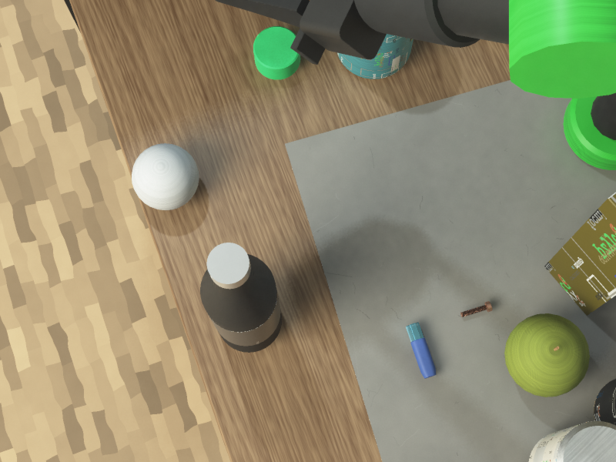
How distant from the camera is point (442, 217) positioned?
97.8 centimetres

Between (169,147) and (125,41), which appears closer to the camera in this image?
(169,147)

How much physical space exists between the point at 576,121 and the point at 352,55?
1.358ft

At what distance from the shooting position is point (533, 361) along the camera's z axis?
88.1cm

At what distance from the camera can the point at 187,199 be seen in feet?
3.131

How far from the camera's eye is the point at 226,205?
98.7 cm

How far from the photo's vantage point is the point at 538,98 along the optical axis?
3.306 feet

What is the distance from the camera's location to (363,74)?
3.300ft

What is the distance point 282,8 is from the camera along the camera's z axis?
0.632 m

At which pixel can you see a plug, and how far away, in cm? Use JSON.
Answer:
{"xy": [421, 350], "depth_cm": 93.5}

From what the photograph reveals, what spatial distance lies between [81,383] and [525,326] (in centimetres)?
88.2

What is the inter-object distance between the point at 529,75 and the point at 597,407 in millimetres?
494

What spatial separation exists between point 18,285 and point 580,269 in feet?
3.296

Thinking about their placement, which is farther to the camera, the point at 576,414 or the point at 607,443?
the point at 576,414

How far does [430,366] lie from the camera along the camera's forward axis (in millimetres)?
931

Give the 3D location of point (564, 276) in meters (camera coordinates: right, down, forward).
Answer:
(0.230, 0.041, 0.935)

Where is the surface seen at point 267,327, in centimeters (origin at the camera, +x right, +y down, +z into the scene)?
(-3.4, 8.1, 87.0)

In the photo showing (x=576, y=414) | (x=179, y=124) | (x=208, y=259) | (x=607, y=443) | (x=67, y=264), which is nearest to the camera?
(x=208, y=259)

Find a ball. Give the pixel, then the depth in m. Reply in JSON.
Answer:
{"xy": [165, 176], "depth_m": 0.932}
